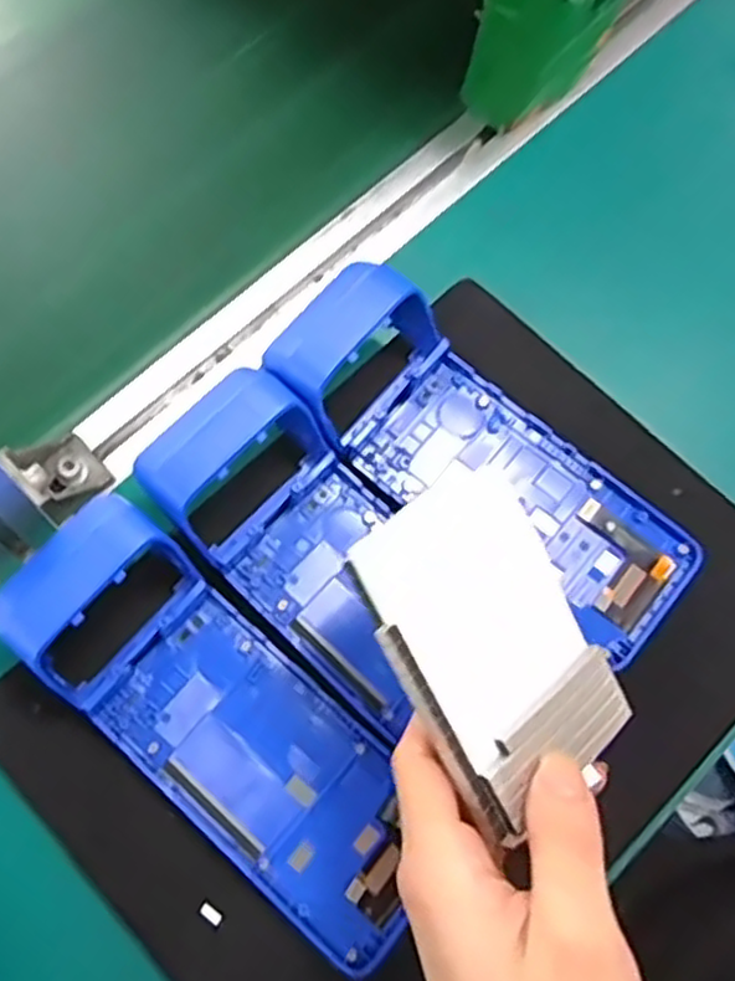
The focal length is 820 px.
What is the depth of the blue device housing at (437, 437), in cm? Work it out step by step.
Opposite edges: (305, 308), (656, 628)
True span: about 22.9 cm
Apparent span = sqrt((656 - 305)^2 + (628 - 308)^2) = 475 px
Distance from the camera = focal length * true span / apparent span = 820 * 22.9 / 475 = 39.5 cm
